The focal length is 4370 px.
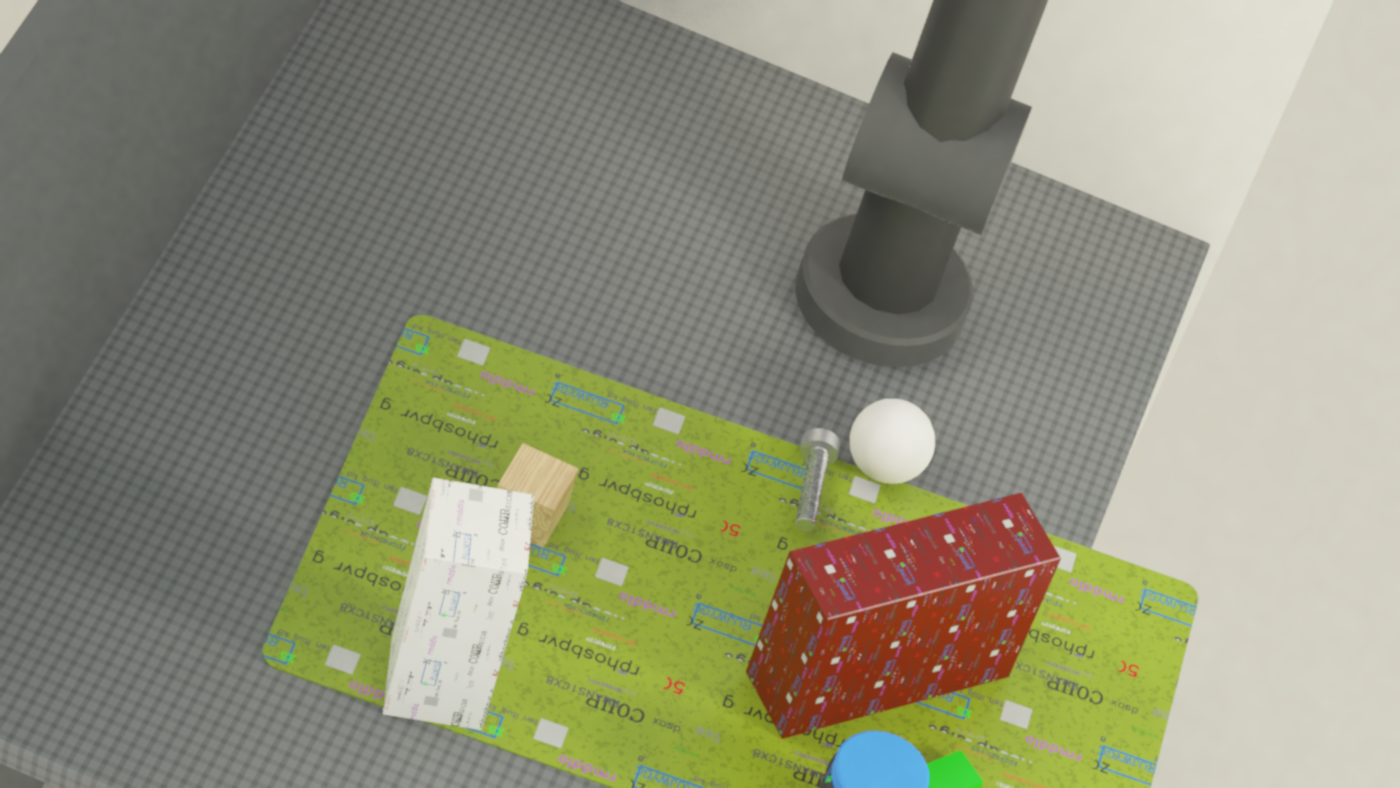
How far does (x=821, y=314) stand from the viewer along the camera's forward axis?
3520 millimetres

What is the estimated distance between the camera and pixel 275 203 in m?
3.510

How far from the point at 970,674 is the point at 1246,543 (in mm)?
1088

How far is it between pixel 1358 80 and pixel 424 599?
2008 millimetres

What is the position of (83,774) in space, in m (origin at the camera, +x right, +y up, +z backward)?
(-0.441, -0.272, -3.126)

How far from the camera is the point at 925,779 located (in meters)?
3.152

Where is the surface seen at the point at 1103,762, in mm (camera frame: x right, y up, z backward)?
(306, -280, -3320)

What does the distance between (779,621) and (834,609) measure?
0.079 metres

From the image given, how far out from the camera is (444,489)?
310.7 centimetres

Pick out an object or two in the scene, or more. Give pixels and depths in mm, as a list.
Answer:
- box [458,603]: 3105 mm

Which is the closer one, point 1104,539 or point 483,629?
point 483,629

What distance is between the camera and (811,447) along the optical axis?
11.266ft

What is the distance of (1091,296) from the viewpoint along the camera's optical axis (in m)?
3.631

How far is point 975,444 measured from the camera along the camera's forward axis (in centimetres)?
350.0

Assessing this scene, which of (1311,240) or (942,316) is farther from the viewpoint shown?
(1311,240)

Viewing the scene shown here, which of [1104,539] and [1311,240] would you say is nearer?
[1104,539]

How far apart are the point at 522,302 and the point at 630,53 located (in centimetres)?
30.7

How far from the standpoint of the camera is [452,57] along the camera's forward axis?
3.654m
